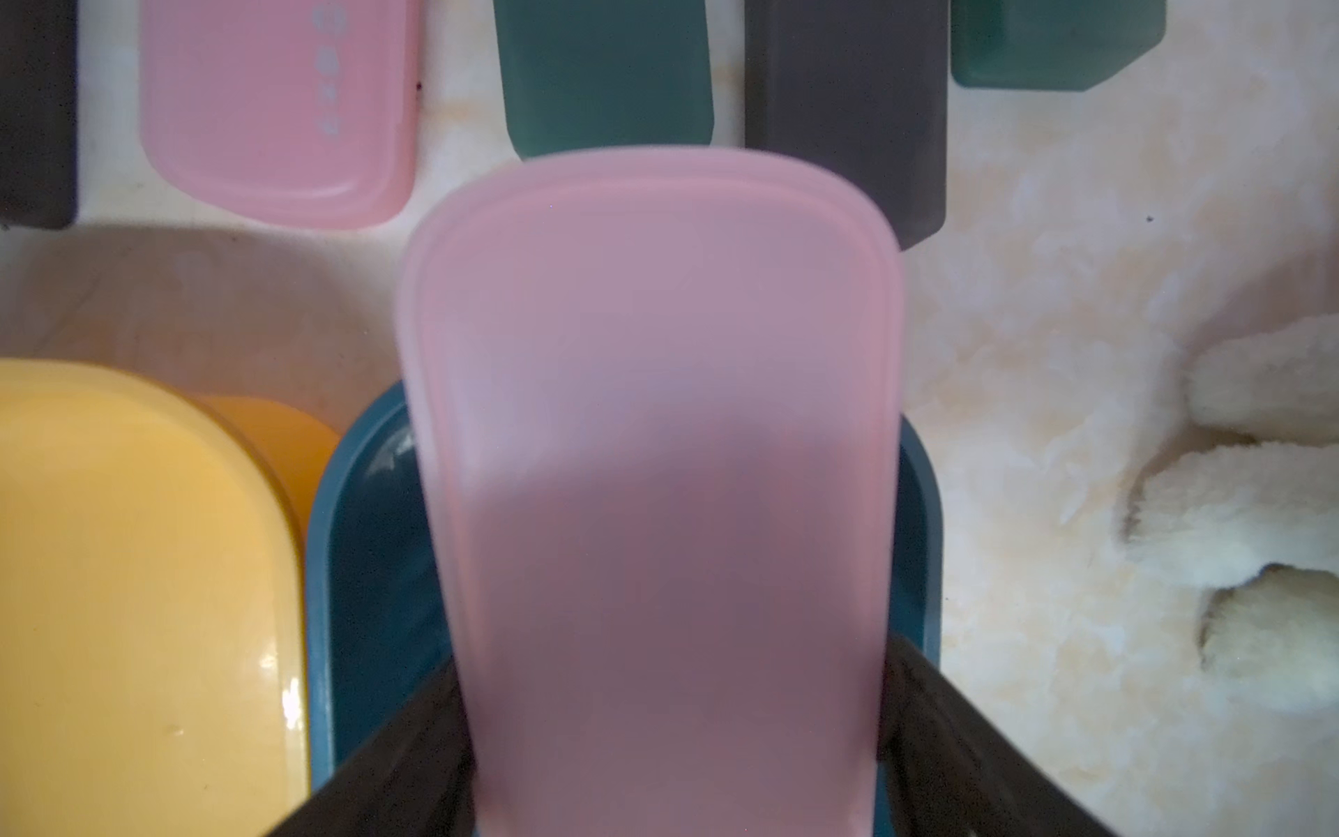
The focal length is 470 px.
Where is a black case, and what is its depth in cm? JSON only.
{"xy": [844, 62], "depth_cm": 17.2}
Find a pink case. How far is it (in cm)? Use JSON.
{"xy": [276, 85], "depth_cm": 15.5}
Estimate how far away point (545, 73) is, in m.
0.160
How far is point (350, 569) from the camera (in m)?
0.120
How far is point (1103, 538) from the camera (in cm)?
22.0
